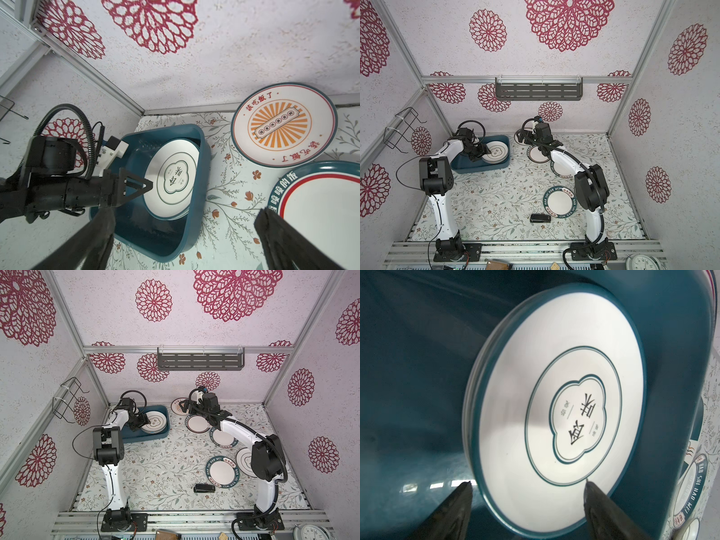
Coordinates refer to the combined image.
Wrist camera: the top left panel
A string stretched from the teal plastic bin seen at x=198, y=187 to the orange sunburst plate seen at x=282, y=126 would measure 0.199 m.
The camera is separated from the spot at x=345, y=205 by 0.194 m.
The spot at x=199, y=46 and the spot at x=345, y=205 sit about 0.346 m from each other.
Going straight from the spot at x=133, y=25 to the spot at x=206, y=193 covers 0.383 m.
